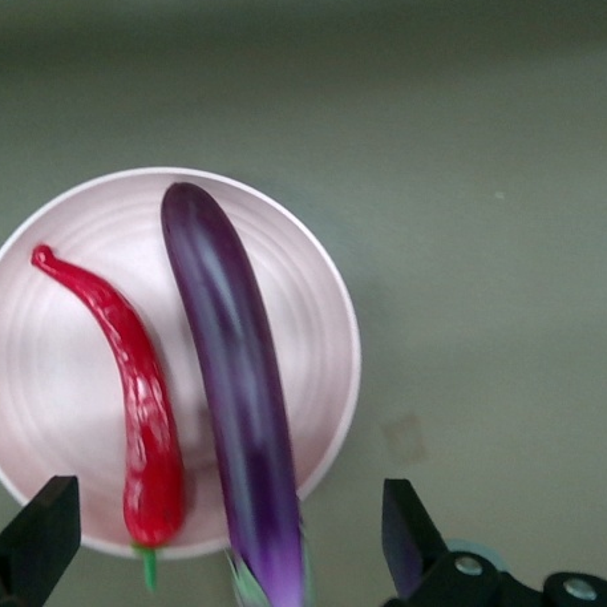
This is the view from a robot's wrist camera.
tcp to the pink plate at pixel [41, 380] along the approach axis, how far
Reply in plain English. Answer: 10.9 centimeters or so.
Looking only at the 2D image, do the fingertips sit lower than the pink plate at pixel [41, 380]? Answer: Yep.
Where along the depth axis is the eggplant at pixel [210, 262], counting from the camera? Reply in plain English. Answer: Somewhere near 23.3 centimeters.
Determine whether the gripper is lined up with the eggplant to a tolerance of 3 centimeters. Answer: nope
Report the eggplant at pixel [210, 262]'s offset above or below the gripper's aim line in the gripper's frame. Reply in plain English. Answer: Move 7.0 centimeters up.
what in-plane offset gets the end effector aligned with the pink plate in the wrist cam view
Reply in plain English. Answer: Go 10.9 centimeters left and 0.7 centimeters up.
